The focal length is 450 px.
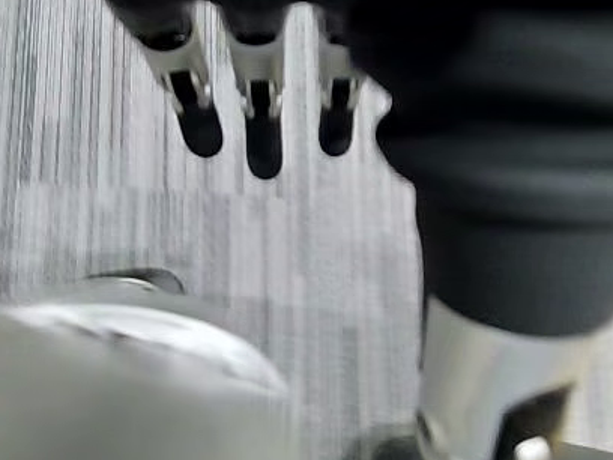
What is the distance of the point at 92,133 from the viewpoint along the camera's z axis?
1.801 feet

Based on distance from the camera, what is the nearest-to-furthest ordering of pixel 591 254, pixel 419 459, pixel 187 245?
pixel 591 254 → pixel 419 459 → pixel 187 245

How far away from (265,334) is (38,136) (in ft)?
1.152

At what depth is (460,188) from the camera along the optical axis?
0.067 m

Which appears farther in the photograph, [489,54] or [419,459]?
[419,459]

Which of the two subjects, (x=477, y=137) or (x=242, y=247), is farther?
(x=242, y=247)

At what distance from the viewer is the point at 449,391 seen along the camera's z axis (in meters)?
0.098

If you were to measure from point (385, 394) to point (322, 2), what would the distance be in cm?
57.7

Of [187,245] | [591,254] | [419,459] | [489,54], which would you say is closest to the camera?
[489,54]

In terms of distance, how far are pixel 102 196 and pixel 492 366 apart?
52.9 cm

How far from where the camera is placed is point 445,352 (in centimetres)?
9.6

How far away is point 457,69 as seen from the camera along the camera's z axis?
0.059m

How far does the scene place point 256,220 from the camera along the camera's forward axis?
1.890ft

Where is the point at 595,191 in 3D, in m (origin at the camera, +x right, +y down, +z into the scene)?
(0.043, -0.006, 0.068)

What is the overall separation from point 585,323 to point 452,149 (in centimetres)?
4.9

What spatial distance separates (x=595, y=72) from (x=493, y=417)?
0.073m

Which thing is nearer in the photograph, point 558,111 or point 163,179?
point 558,111

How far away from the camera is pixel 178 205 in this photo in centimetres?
55.5

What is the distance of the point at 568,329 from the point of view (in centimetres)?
8.7

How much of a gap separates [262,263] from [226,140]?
0.164 m

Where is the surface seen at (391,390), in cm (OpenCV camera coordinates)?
(11.1, 20.8, 58.3)

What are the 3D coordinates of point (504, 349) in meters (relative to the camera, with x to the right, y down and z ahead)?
(0.039, 0.023, 0.088)

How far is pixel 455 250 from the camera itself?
85 mm
